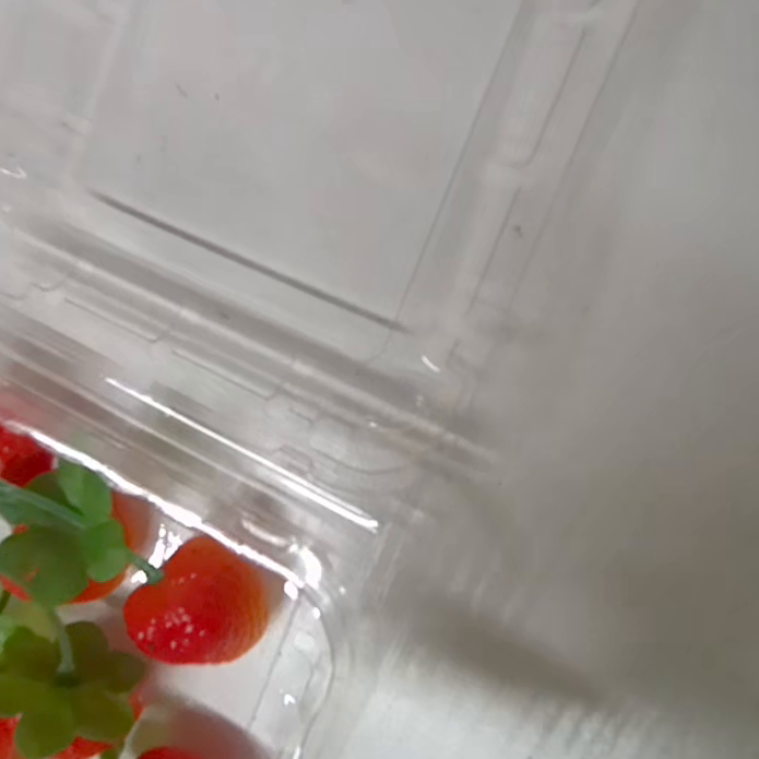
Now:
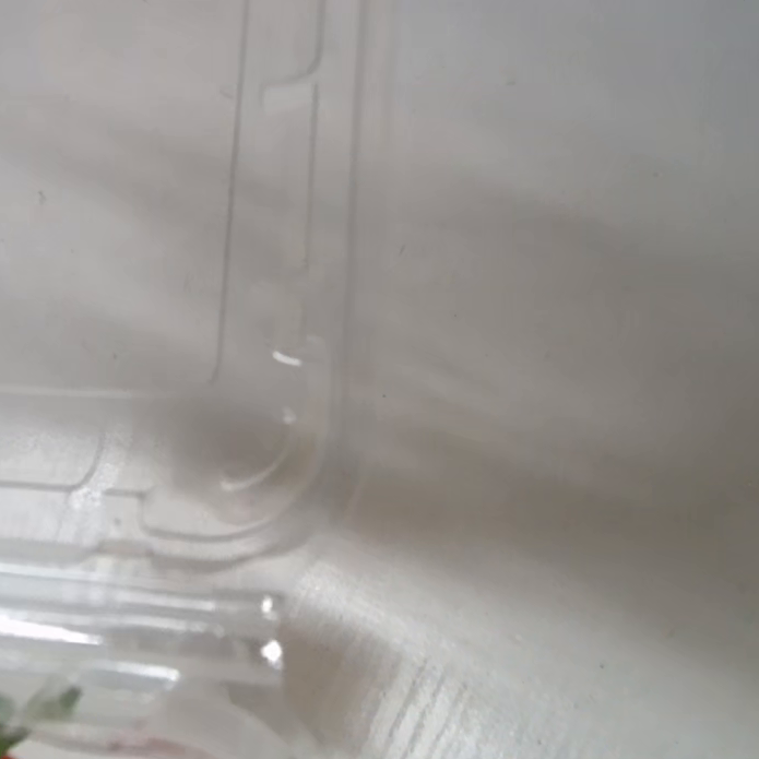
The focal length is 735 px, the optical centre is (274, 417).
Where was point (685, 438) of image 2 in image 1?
out of view
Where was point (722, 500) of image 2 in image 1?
out of view
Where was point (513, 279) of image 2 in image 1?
out of view
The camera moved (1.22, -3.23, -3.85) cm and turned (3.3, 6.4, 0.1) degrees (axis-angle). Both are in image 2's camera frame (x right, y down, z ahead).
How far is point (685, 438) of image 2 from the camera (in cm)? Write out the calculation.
Match in image 1: out of view, so can't triangulate
Depth by eye ≈ 15.4 cm
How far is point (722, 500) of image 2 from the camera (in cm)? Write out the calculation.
Match in image 1: out of view, so can't triangulate
Depth by eye ≈ 15.4 cm
